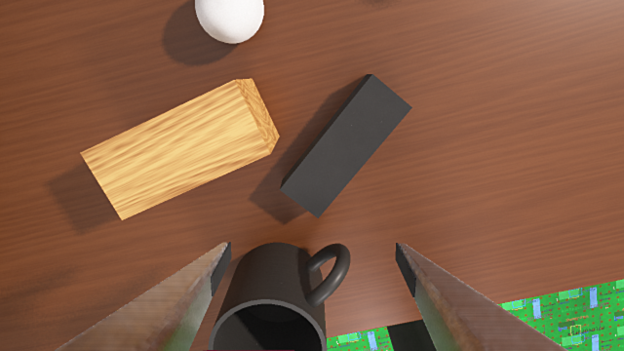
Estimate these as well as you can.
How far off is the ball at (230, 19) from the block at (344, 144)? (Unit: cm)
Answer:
10.6 centimetres
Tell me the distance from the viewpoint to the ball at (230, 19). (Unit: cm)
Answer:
22.5 centimetres
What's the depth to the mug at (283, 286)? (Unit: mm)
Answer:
246 millimetres
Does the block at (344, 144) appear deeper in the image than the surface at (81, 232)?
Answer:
no
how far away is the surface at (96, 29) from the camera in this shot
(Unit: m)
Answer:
0.264 metres
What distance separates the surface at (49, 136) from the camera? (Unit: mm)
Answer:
284 millimetres
